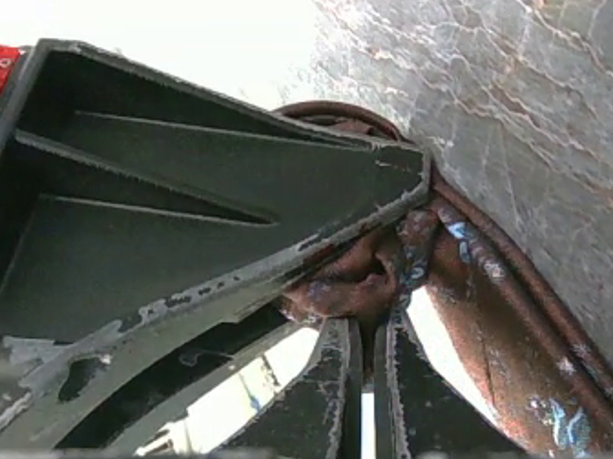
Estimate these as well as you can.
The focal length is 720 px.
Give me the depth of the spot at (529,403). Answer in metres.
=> 0.137 m
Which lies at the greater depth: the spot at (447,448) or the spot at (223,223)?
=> the spot at (223,223)
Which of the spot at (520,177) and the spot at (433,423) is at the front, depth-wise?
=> the spot at (433,423)
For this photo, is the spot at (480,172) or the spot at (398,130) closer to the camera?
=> the spot at (480,172)
